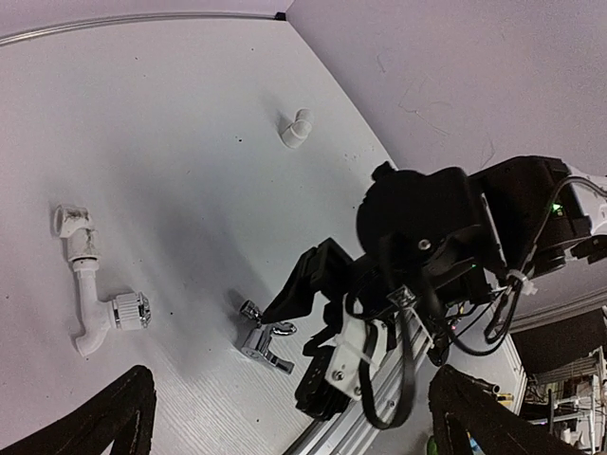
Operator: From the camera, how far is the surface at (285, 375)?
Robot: 38.3 centimetres
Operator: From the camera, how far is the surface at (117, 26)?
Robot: 43.6 centimetres
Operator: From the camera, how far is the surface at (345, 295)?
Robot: 24.6 centimetres
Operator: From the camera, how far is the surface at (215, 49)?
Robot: 54.8 centimetres
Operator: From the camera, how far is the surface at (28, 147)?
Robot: 29.6 centimetres
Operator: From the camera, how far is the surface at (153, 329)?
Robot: 31.7 centimetres
